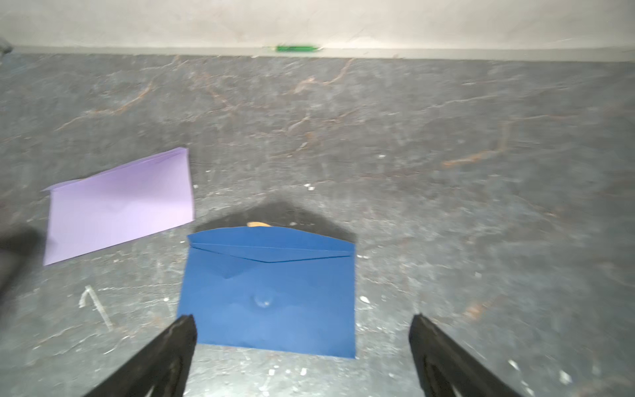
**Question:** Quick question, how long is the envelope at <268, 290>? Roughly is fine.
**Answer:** That's around 22 cm.

